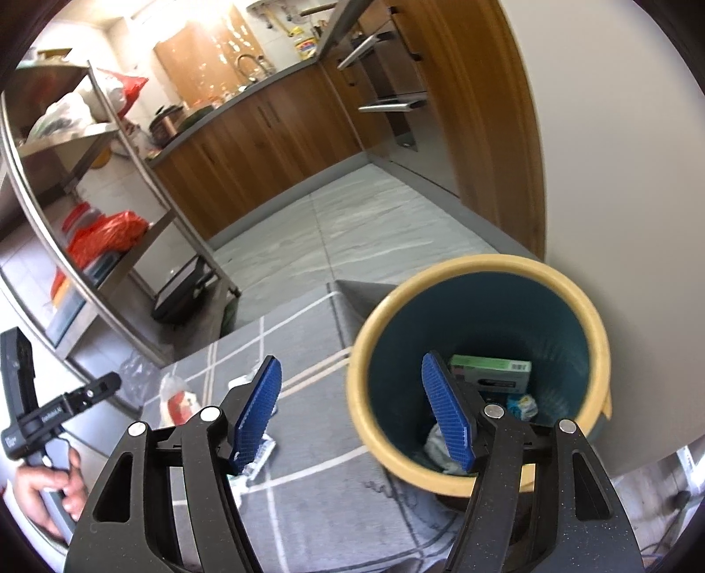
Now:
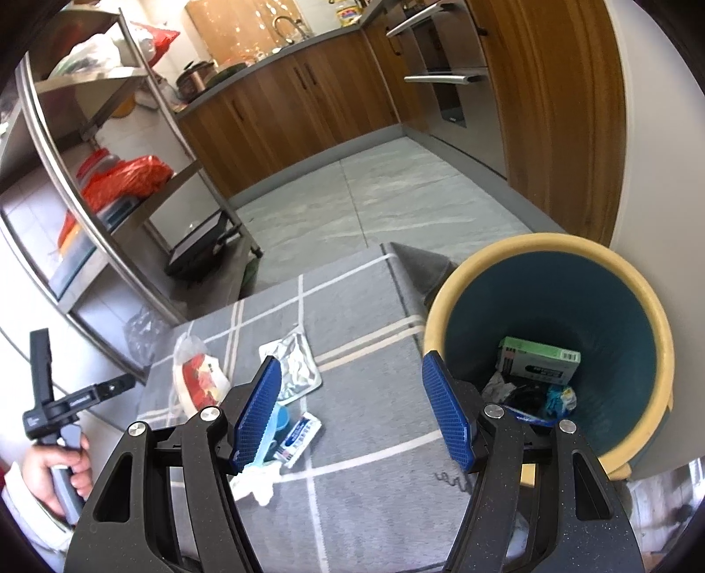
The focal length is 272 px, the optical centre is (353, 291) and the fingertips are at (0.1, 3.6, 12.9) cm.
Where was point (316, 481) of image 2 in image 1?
[274, 490]
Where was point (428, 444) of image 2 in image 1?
[358, 457]
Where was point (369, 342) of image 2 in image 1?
[313, 373]
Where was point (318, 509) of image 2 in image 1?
[276, 513]
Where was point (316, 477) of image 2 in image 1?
[273, 487]
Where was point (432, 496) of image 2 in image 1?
[363, 501]
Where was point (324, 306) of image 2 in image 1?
[279, 343]
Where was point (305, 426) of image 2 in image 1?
[263, 446]
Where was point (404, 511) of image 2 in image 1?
[341, 514]
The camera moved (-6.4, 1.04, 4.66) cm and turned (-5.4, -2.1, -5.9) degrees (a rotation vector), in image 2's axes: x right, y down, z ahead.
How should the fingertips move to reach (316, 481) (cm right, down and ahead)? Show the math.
Same point in image 1: (274, 490)
Lens distortion: too large to triangulate
Depth ≈ 20.2 cm
Right of the camera ≈ -3.4 cm
Down from the camera ≈ 17.3 cm
From the fingertips = (right, down, depth) - fingertips = (-3.4, 17.3, 20.2) - (0.1, 3.6, 12.9) = (-3.5, 13.7, 7.3) cm
Between the fingers? no
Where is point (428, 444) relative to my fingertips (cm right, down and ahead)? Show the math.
Same point in image 1: (358, 457)
Lens distortion: too large to triangulate
Depth ≈ 19.3 cm
Right of the camera ≈ 6.2 cm
Down from the camera ≈ 12.7 cm
From the fingertips = (right, down, depth) - fingertips = (6.2, 12.7, 19.3) - (0.1, 3.6, 12.9) = (6.1, 9.1, 6.4) cm
Between the fingers? no
